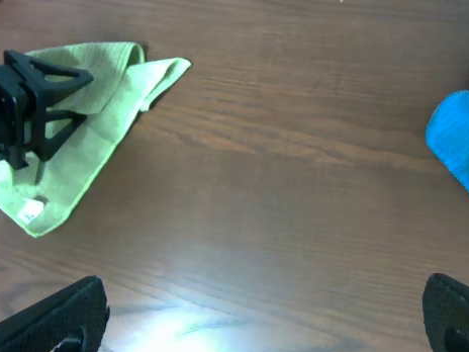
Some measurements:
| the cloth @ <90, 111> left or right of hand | Left |
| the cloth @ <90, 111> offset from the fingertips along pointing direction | 331 millimetres |
